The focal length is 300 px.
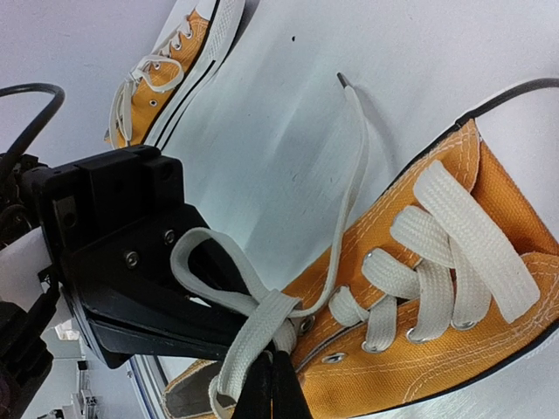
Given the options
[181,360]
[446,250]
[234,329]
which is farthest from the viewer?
[181,360]

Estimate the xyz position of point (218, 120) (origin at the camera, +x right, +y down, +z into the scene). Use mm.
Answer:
(-51, -85, 274)

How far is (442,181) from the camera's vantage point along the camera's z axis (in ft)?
0.24

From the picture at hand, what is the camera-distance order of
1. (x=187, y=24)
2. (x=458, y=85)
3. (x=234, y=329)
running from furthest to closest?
(x=187, y=24)
(x=458, y=85)
(x=234, y=329)

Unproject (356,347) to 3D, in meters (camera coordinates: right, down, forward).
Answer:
(0.029, 0.048, 0.095)

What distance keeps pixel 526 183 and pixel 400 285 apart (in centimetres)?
4.9

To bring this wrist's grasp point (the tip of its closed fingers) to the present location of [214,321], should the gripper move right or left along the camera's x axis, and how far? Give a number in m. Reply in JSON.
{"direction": "left", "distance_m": 0.022}

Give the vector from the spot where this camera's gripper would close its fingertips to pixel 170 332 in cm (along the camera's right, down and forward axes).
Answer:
(-3.8, -0.8, 0.2)

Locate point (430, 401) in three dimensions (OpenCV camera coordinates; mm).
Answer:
(75, 91, 110)

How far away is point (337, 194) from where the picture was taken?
0.549ft

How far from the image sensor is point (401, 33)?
14.3 centimetres

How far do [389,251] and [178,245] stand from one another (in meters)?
0.08

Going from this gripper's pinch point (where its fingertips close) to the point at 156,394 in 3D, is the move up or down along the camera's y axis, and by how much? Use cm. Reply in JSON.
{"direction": "down", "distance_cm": 17.1}

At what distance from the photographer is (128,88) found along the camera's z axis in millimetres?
293

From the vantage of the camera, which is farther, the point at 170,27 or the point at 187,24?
the point at 170,27

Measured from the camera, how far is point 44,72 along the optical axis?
433mm

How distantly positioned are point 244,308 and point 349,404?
0.201 feet

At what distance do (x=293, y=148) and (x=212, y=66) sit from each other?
0.513 feet

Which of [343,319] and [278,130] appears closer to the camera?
[343,319]

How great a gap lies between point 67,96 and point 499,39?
67.6 cm

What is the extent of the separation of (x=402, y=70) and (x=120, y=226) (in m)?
0.16

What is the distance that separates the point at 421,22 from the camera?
0.439 ft

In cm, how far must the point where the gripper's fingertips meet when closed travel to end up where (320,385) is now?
3.2

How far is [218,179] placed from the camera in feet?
0.85

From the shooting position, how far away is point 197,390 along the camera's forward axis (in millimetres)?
144

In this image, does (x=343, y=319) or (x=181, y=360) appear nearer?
(x=343, y=319)

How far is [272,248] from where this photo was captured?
0.658 feet
